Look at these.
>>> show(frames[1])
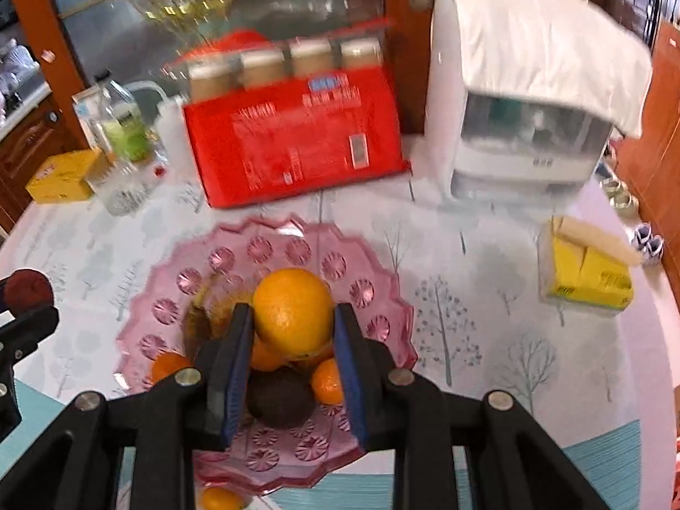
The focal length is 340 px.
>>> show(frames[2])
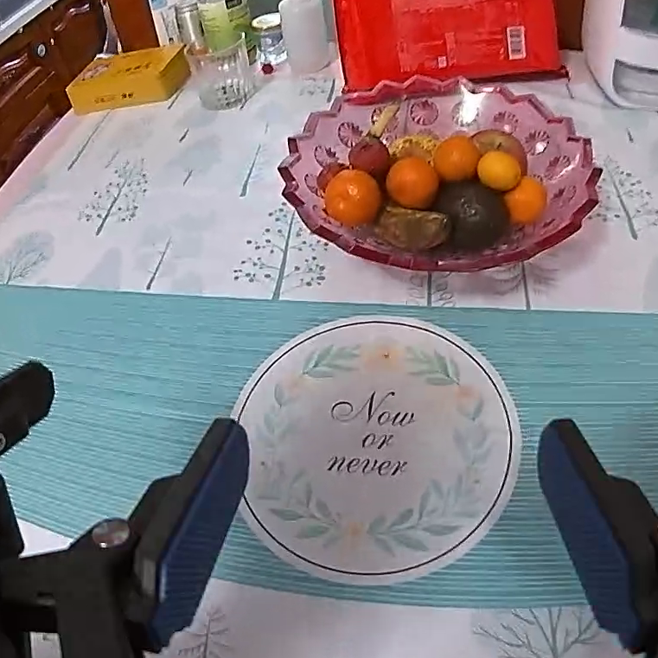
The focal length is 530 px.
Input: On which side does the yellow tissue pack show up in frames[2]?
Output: left
